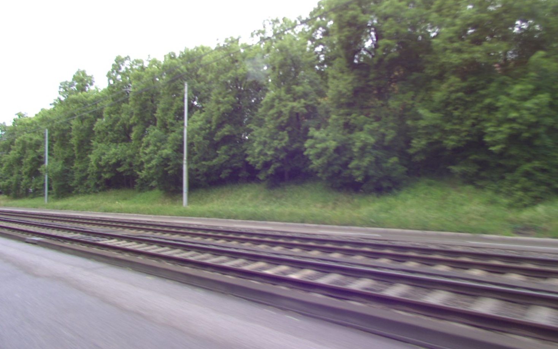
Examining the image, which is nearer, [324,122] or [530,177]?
[530,177]

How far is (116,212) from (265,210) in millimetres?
20056

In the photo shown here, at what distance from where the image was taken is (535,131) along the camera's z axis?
16963mm

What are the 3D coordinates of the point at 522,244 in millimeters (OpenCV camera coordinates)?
(9084, 2557, 13903)

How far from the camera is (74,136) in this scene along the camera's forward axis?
2137 inches

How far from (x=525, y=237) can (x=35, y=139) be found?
70943 millimetres

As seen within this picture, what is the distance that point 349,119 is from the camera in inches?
963

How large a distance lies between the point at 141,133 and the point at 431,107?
3270 centimetres

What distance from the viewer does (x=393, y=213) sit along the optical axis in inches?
800

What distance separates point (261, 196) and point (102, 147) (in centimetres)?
2790

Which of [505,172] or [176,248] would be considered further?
[505,172]

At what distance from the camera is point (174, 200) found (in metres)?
36.7

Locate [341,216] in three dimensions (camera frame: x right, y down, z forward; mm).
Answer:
(3512, 2310, 21094)

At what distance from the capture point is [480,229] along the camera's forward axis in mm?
16095

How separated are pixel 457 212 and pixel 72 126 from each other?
56.1 m

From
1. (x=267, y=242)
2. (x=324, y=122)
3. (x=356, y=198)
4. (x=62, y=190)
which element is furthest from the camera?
(x=62, y=190)

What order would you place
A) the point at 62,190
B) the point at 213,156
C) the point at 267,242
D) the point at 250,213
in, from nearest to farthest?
the point at 267,242
the point at 250,213
the point at 213,156
the point at 62,190

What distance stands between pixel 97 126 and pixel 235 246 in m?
42.4

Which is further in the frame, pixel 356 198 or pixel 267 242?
pixel 356 198

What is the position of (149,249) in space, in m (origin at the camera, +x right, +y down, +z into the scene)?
(-3.82, 2.16, 11.17)

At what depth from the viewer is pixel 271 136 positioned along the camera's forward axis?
91.5 ft

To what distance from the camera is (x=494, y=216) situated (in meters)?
16.8

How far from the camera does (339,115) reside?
85.6 ft
